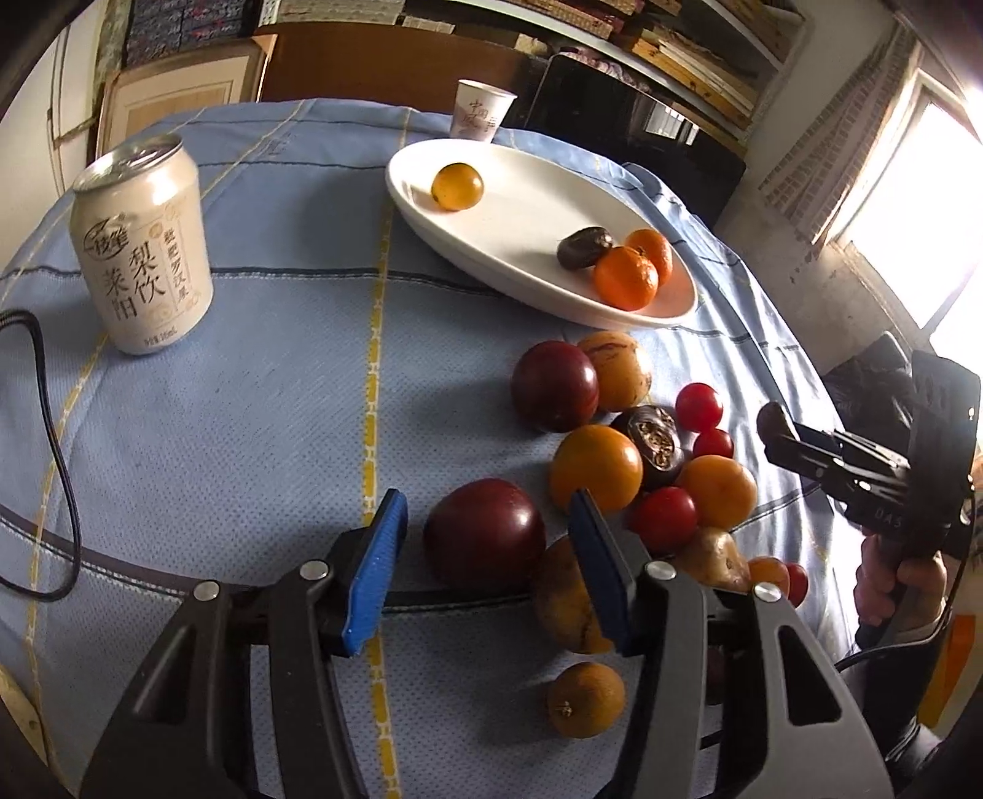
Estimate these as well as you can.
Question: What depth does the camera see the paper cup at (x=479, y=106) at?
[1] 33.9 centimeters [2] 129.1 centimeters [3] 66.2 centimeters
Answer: 1

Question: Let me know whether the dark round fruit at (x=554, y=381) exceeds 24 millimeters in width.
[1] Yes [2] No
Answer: 1

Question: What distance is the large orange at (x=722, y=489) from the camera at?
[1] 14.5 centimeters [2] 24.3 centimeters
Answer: 1

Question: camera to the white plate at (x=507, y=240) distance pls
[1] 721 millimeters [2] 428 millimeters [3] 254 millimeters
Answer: 3

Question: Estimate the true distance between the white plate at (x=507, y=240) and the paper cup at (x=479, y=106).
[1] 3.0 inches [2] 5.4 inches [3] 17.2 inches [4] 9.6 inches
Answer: 4

